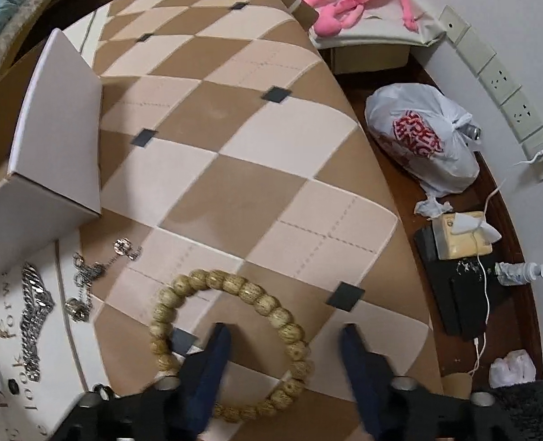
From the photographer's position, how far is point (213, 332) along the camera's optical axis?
0.106 m

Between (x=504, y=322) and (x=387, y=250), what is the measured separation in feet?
2.245

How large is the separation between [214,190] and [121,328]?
9.0cm

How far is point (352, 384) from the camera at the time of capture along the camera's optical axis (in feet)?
0.283

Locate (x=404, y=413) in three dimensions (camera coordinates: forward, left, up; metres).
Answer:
(0.057, -0.037, -0.053)

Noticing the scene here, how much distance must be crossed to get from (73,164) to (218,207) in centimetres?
8.9

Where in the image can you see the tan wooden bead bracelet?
(229,340)

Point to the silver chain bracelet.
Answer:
(32, 313)

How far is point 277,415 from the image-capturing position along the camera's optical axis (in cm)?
11.0

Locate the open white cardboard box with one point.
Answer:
(17, 165)

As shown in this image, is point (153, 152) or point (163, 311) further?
point (153, 152)

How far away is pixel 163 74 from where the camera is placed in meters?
0.169

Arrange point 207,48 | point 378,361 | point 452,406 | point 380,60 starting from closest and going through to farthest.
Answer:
point 452,406 < point 378,361 < point 207,48 < point 380,60

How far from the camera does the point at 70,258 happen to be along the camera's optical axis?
0.138 m

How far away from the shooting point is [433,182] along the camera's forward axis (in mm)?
550

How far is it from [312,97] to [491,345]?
0.717 metres

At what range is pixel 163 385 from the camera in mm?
69

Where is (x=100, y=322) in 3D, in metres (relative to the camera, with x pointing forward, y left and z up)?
(0.127, 0.098, -0.053)

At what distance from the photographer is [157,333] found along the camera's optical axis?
12.2cm

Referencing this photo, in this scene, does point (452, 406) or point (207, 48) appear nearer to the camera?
point (452, 406)

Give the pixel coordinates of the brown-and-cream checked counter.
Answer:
(242, 178)
